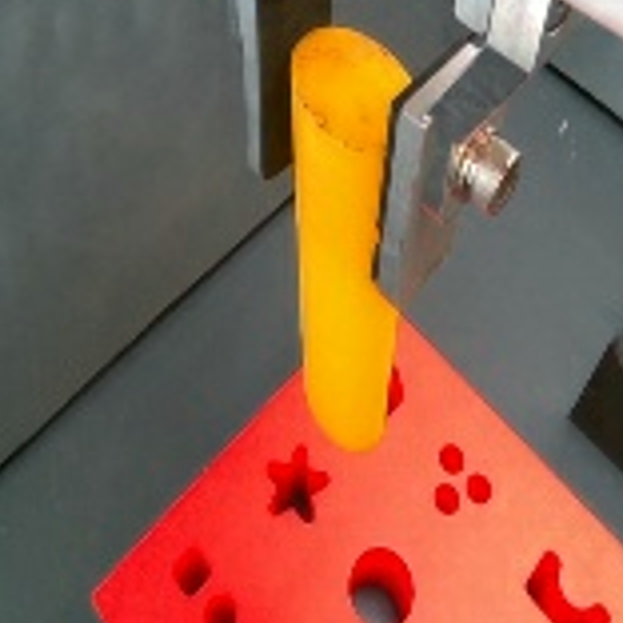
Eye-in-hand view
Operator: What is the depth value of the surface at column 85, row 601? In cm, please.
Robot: Around 38.0 cm.
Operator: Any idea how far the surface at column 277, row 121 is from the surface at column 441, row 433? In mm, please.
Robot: Roughly 260 mm.
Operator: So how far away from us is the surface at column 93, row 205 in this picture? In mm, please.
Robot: Depth: 434 mm.
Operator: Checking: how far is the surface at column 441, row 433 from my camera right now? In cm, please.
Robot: The surface at column 441, row 433 sits about 38.0 cm away.
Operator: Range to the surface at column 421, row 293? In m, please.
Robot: That's 0.488 m.
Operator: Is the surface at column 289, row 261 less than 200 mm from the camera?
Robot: no
